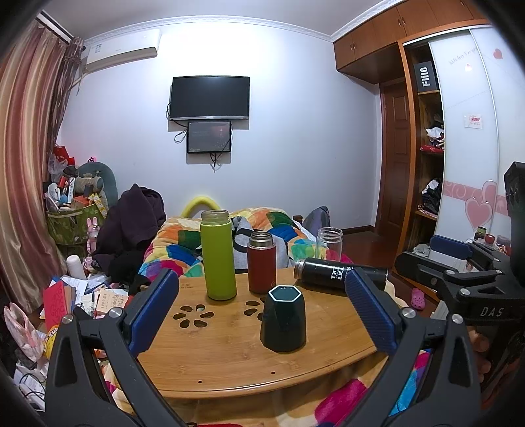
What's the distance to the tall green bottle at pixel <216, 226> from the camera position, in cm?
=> 35.7 cm
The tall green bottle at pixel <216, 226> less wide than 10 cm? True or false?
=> true
